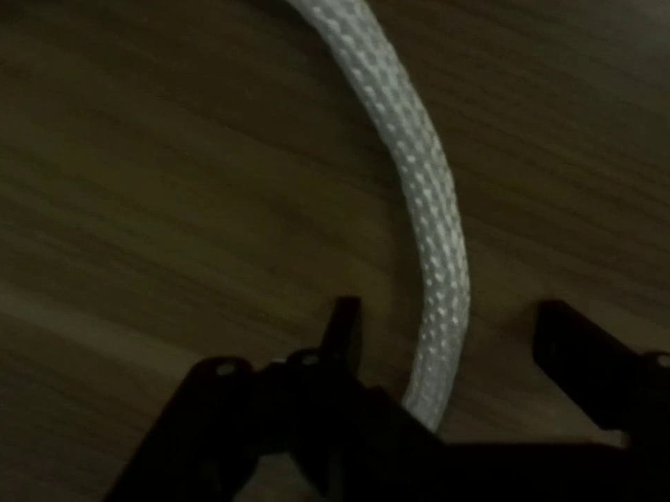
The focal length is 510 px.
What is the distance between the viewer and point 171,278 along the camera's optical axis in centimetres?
16.5

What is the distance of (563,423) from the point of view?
177mm

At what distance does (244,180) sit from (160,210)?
0.028 m

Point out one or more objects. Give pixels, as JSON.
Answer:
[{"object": "white rope", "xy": [433, 203]}]

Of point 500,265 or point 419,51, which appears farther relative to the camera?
point 500,265

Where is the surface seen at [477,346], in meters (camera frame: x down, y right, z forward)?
(0.032, 0.047, 0.168)

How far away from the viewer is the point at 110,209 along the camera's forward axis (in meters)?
0.158

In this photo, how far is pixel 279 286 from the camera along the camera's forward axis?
16.4 centimetres

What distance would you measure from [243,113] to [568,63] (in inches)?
3.52

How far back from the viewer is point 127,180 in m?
0.154

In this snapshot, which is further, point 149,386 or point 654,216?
point 149,386

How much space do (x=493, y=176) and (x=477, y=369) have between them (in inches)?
2.62

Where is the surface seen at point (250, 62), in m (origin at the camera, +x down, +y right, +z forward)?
(-0.051, -0.023, 0.140)

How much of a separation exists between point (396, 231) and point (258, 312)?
0.171 feet

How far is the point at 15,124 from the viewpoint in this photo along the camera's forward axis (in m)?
0.150

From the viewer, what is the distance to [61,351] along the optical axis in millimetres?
178

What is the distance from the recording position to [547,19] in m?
0.132
